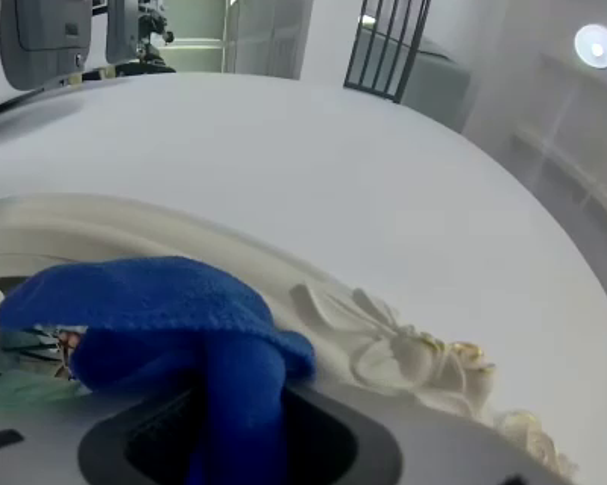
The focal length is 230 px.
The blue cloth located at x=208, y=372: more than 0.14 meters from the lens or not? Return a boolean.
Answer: False
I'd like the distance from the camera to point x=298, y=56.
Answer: 1.832 meters.
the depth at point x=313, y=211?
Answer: 0.196 meters.
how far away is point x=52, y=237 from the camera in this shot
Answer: 0.100 meters.
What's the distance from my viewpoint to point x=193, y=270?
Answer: 0.091 meters.
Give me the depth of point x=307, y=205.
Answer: 0.201 meters.
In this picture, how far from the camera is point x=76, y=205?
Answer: 0.118 meters.
